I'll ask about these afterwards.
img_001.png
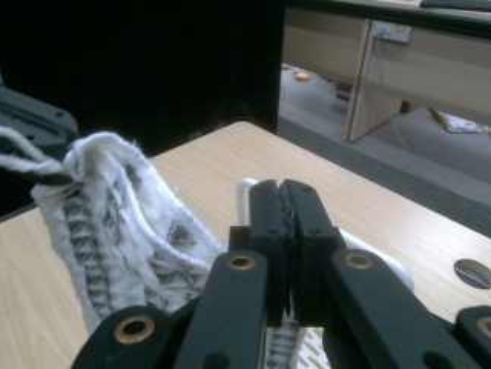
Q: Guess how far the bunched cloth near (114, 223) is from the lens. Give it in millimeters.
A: 123 mm.
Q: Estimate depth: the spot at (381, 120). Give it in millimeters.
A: 1991 mm.
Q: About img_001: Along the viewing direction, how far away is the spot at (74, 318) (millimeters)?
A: 390 mm.
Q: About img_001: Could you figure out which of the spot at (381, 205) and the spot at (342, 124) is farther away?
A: The spot at (342, 124).
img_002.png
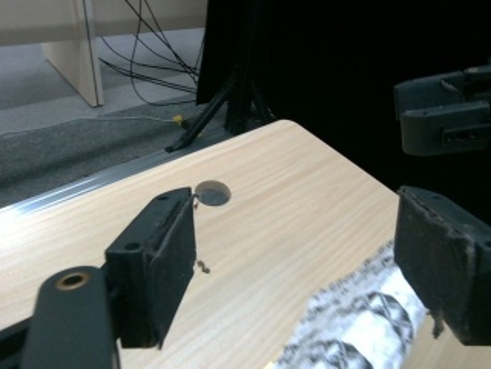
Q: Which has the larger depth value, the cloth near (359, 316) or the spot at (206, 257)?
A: The spot at (206, 257).
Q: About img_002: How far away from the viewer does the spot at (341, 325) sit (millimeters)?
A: 150 mm.
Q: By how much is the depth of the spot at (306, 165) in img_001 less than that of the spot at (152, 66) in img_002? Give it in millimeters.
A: 1309 mm.
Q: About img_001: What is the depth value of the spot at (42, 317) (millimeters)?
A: 392 mm.
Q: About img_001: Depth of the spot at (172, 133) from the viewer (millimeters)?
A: 1519 mm.
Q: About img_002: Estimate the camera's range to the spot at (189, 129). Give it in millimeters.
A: 1443 mm.
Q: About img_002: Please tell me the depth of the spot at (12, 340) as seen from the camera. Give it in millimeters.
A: 62 mm.
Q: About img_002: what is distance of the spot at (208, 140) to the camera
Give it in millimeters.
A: 1526 mm.
